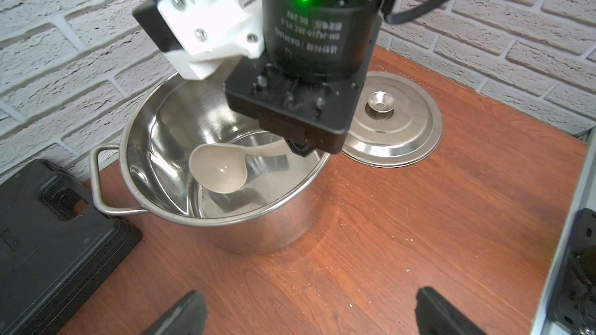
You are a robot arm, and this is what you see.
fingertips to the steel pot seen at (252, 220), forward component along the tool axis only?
Something like 112mm.
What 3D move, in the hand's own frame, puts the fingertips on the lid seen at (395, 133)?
It's 166mm right, 52mm down and 365mm forward.
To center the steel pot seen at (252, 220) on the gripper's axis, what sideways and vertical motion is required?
The gripper should go 59mm left and 53mm down.
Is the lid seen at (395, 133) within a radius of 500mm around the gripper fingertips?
Yep
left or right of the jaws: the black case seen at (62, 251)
I'd say left.
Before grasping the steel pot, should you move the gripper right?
Nope
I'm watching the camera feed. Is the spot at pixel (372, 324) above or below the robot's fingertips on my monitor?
In the frame, the spot at pixel (372, 324) is below the robot's fingertips.
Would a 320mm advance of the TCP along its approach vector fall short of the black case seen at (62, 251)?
Nope
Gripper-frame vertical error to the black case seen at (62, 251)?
The gripper should go 140mm down.
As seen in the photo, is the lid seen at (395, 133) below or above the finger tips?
The lid seen at (395, 133) appears above the finger tips in the photo.
